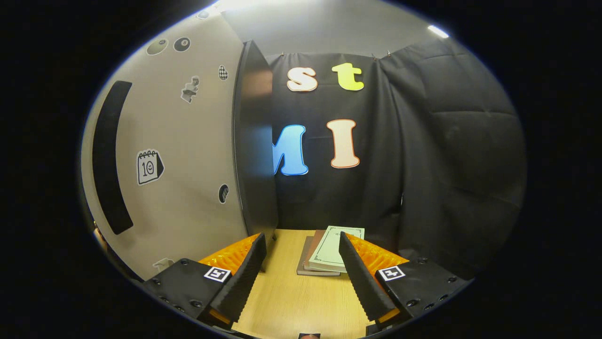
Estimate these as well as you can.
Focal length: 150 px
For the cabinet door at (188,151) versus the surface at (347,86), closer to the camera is the cabinet door at (188,151).
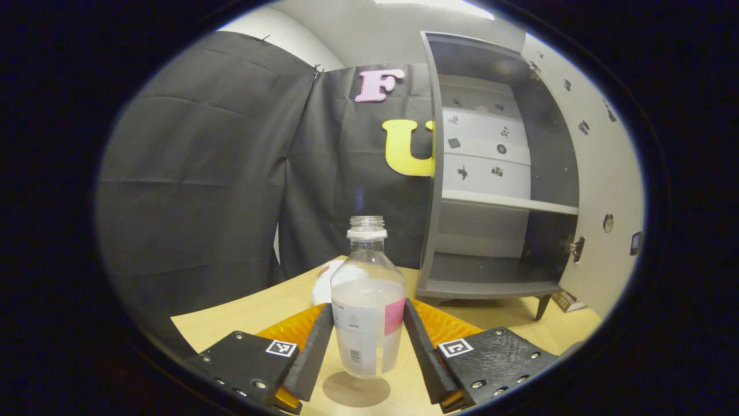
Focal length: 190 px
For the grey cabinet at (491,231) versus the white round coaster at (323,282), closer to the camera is the white round coaster.
